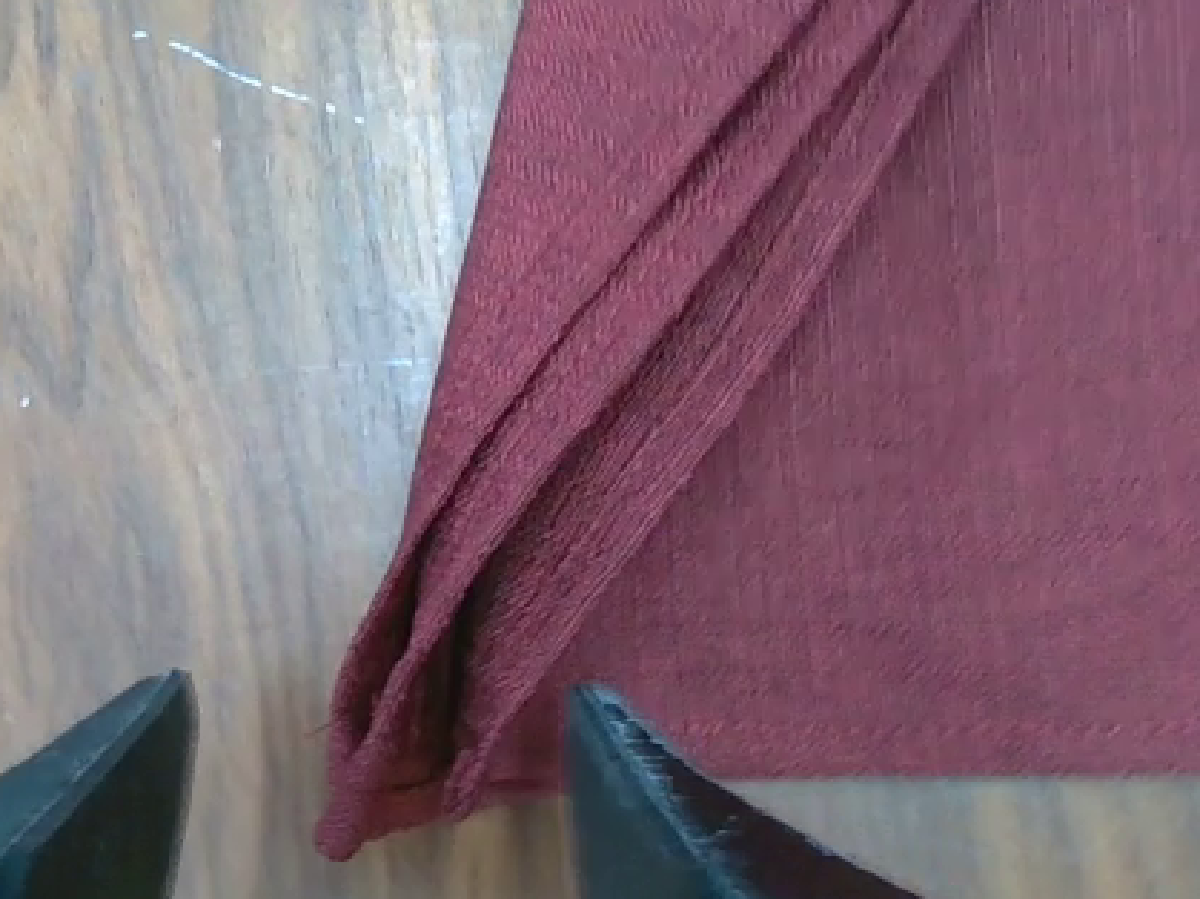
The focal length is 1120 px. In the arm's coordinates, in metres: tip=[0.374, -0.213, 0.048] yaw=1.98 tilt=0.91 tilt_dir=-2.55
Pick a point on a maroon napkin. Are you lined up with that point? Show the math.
Maroon napkin: at (883, 425)
Going straight down, the gripper lands at: (415, 695)
Offset right in the image ≈ 0.070 m
Offset up in the image ≈ 0.041 m
Image right, in the arm's axes = (cos(yaw), sin(yaw)) = (cos(1.98), sin(1.98)) = (-0.398, 0.917)
Image up, in the arm's axes = (-sin(yaw), cos(yaw)) = (-0.917, -0.398)
Move = offset right × image right + offset up × image up = 0.070 × (-0.398, 0.917) + 0.041 × (-0.917, -0.398) = (-0.065, 0.048) m
Target = tip + move = (0.374, -0.213) + (-0.065, 0.048) = (0.309, -0.165) m
Length of the move = √((-0.065)² + 0.048²) = 0.081 m
Lined up (within 0.02 m)? 0.081 ≥ 0.02, so no
